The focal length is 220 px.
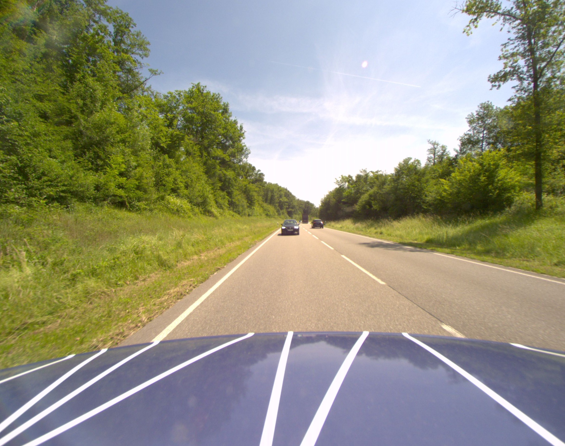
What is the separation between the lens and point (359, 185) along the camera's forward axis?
167ft

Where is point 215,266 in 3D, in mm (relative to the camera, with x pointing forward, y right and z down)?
(8351, -2471, 1592)

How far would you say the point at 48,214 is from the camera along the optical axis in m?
8.80

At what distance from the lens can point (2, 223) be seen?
7.31m

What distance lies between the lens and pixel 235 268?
784 cm

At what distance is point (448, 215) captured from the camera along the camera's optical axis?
1938cm

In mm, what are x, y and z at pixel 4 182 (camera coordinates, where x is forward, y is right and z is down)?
(7820, -9287, -1341)

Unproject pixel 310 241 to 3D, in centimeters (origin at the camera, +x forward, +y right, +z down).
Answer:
(1616, 207, 132)

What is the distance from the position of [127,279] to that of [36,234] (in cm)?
388

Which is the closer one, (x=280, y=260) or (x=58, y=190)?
(x=280, y=260)

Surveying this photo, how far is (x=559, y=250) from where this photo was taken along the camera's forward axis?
8222 mm

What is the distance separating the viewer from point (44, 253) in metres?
6.78

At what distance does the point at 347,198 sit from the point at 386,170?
21.6 meters

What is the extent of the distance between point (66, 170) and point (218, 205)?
21332mm

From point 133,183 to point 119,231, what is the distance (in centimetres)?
496

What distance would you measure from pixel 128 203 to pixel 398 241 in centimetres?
1743

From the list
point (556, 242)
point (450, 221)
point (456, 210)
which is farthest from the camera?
point (456, 210)

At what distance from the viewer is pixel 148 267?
6.88 m

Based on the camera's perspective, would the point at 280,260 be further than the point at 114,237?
No

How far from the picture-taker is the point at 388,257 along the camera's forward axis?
29.4ft

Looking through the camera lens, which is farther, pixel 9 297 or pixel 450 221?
pixel 450 221

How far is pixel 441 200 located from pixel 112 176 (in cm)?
2462

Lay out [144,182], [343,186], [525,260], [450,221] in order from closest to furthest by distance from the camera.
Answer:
1. [525,260]
2. [144,182]
3. [450,221]
4. [343,186]
